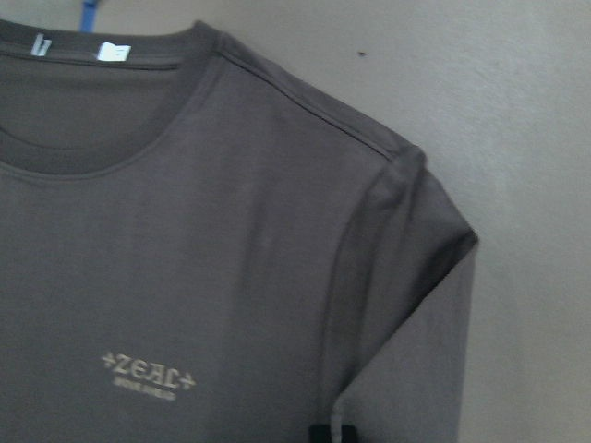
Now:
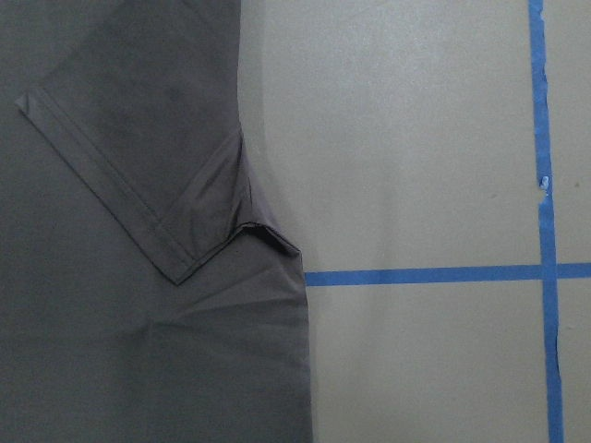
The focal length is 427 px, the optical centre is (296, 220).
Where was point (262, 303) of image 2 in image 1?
out of view
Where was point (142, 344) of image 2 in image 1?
out of view
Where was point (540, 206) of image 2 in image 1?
out of view
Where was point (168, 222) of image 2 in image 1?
out of view
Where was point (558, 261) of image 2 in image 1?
out of view
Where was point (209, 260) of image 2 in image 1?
out of view
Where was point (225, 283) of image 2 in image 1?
out of view
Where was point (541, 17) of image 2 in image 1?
out of view
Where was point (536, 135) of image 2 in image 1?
out of view
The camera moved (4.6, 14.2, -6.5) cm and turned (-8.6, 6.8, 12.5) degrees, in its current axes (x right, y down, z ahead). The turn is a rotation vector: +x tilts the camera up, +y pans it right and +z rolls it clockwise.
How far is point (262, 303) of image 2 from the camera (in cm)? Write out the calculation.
In image 1: out of view, so can't triangulate
Depth: about 28.9 cm
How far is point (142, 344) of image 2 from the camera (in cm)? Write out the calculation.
In image 1: out of view, so can't triangulate
Depth: about 29.2 cm
